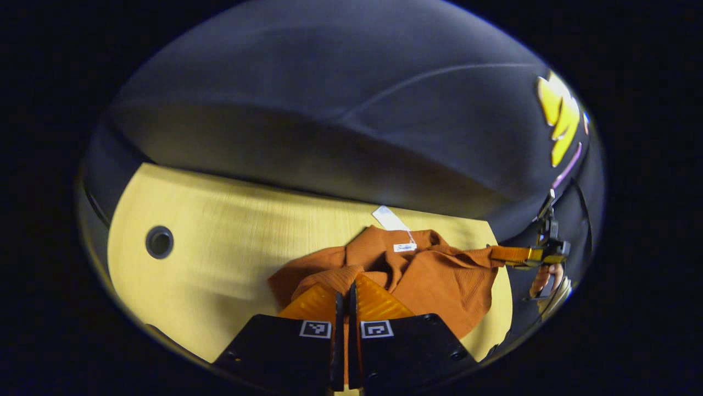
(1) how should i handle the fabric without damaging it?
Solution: grip it gently by an edge and avoid tugging on the attached tag.
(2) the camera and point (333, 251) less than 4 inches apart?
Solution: no
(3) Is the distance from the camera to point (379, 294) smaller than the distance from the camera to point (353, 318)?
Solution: no
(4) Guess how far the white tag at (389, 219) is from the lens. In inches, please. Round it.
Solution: 12
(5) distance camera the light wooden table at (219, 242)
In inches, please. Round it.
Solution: 7
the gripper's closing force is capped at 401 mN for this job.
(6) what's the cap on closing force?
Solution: 401 mN
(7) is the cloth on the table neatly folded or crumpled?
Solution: it's crumpled and bunched up.
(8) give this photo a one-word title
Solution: laundry
